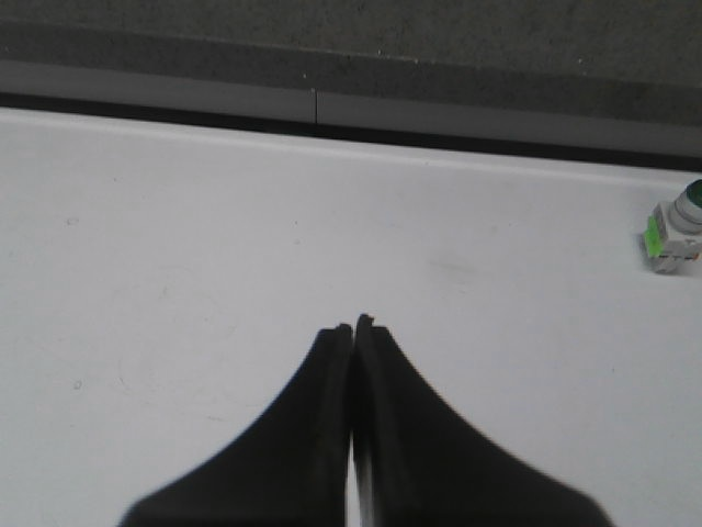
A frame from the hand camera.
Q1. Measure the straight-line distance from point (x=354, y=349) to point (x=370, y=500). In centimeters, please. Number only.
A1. 4.0

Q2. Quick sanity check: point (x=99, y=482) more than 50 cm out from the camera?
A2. Nope

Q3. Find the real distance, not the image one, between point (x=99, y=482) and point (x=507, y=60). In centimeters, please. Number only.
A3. 40.8

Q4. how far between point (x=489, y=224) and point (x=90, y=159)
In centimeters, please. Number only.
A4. 35.2

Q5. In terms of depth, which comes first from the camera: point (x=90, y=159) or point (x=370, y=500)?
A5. point (x=370, y=500)

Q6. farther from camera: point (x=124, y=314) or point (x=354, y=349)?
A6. point (x=124, y=314)

